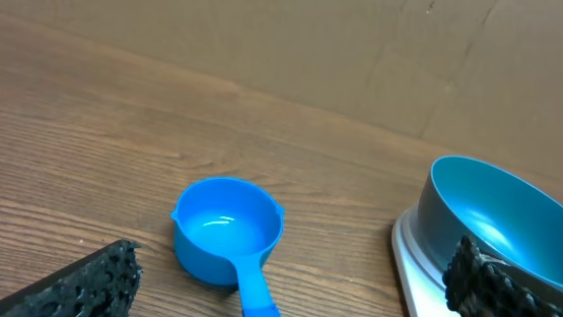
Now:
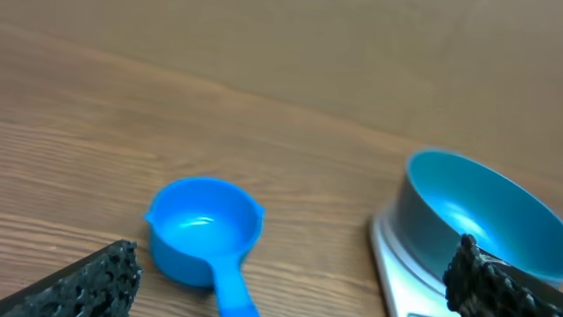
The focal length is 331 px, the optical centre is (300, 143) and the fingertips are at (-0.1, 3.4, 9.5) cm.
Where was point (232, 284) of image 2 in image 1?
[253, 284]
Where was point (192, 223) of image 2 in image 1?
[214, 222]
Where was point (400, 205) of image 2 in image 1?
[422, 211]
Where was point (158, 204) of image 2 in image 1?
[183, 203]
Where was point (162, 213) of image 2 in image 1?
[187, 212]
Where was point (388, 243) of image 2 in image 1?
[408, 248]
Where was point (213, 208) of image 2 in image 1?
[235, 208]
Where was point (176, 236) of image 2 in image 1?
[199, 234]
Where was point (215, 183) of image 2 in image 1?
[237, 184]
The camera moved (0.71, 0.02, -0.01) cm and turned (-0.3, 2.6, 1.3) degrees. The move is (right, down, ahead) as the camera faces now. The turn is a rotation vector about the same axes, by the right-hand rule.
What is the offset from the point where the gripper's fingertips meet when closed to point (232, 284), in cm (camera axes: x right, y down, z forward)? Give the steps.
In image 1: (253, 284)
Lens distortion: small
With the camera's turn undone = (253, 284) rotated by (0.3, -2.6, -1.3) degrees = (241, 284)
Disparity in x = 241 - 232 = 9 px, too small to triangulate
Depth ~ 21.8 cm
Right of the camera = (x - centre x) * depth / focal length = (232 - 300) * 21.8 / 331 = -4.5 cm
Down from the camera = (y - centre y) * depth / focal length = (284 - 143) * 21.8 / 331 = 9.3 cm
From the fingertips = (right, down, depth) - fingertips = (-4.5, 9.3, 21.8) - (-0.1, 3.4, 9.5) = (-4.4, 5.9, 12.3) cm
Would the fingertips close on that exact spot? no
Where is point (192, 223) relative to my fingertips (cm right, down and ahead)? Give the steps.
In image 1: (214, 222)
Lens distortion: small
With the camera's turn undone = (214, 222) rotated by (0.3, -2.6, -1.3) degrees = (200, 223)
Disparity in x = 200 - 192 = 8 px, too small to triangulate
Depth ~ 29.8 cm
Right of the camera = (x - centre x) * depth / focal length = (192 - 300) * 29.8 / 331 = -9.7 cm
Down from the camera = (y - centre y) * depth / focal length = (223 - 143) * 29.8 / 331 = 7.2 cm
From the fingertips = (right, down, depth) - fingertips = (-9.7, 7.2, 29.8) - (-0.1, 3.4, 9.5) = (-9.6, 3.8, 20.3) cm
Would the fingertips close on that exact spot? no
